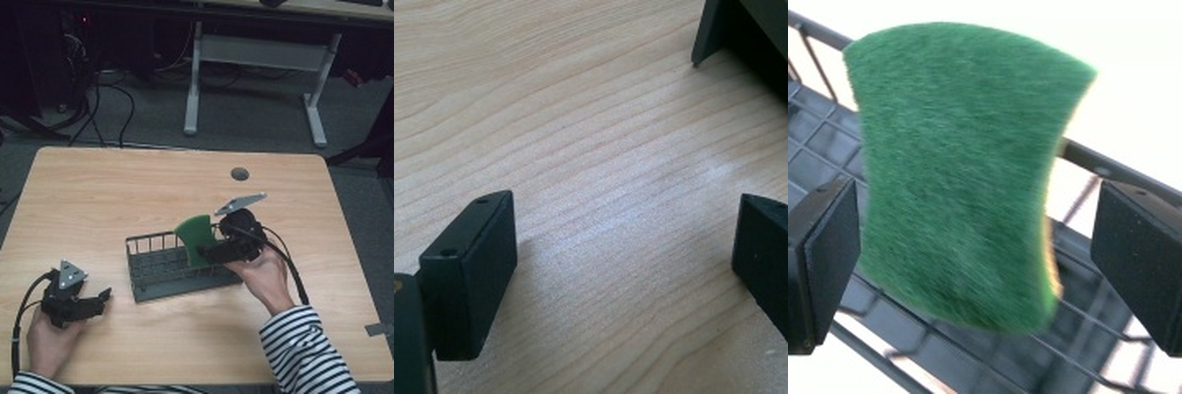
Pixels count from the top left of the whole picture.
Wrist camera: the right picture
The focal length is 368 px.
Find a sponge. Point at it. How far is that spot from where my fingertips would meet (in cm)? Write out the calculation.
Where the fingertips would meet: at (974, 219), depth ≈ 11.2 cm
Sponge: at (961, 192), depth ≈ 11.3 cm
Forward = object depth - fingertip depth = 11.3 - 11.2 = 0.1 cm
Right of the fingertips ≈ -0.4 cm
Down from the fingertips ≈ -0.8 cm
Distance = √(forward² + right² + down²) = √(0.1² + (-0.4)² + (-0.8)²) = 0.9 cm
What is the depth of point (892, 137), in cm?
11.6
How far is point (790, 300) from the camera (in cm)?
6.9
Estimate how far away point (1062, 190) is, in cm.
22.5
